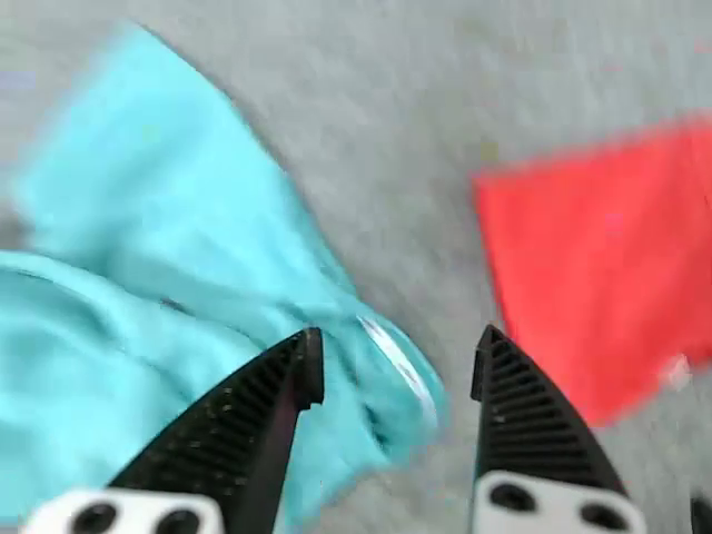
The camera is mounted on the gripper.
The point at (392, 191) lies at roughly 29.8 cm from the camera.
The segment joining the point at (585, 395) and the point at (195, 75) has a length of 27.7 cm.
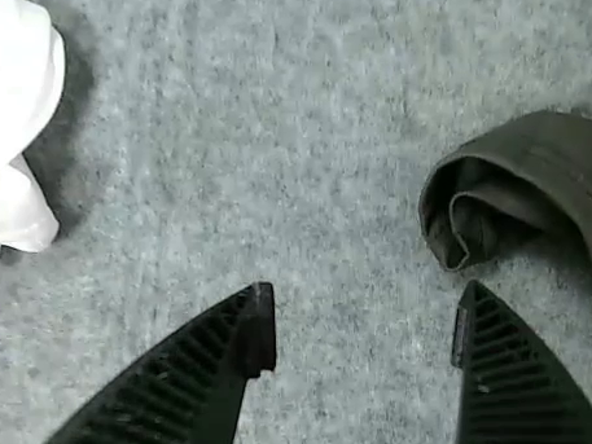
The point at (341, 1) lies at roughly 20.5 cm from the camera.
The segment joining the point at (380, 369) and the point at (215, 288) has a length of 6.4 cm.
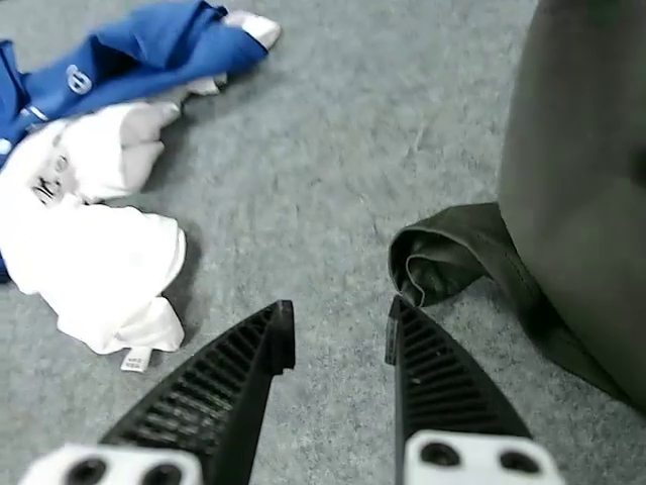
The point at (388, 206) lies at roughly 27.4 cm from the camera.
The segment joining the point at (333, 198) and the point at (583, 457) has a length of 18.2 cm.
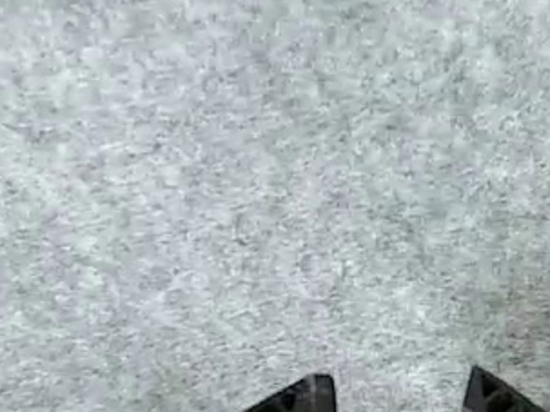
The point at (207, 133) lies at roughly 18.5 cm from the camera.
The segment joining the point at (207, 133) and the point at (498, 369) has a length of 8.9 cm.
